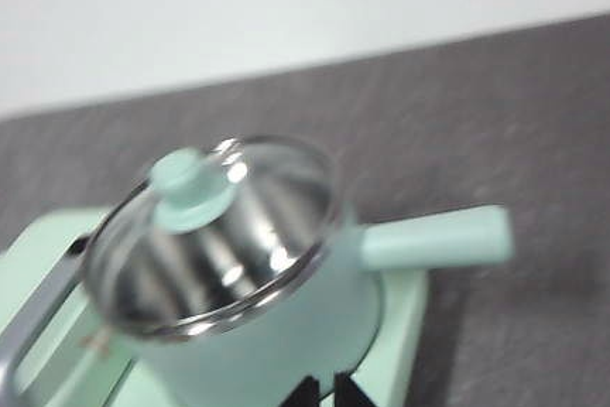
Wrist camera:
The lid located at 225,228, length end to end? about 15.0 cm
